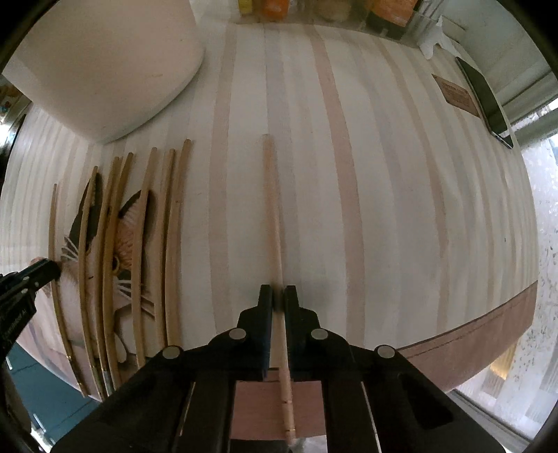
1. I want to know how far point 162,132 is from the camera. I need it in cm.
About 15.1 cm.
2. If I'm looking through this camera, how far away is point 182,307 (cm)?
About 13.9 cm.
3. How long would a straight line from the single pale chopstick at 271,209 to point 121,231 be (cm)?
About 12.7 cm.
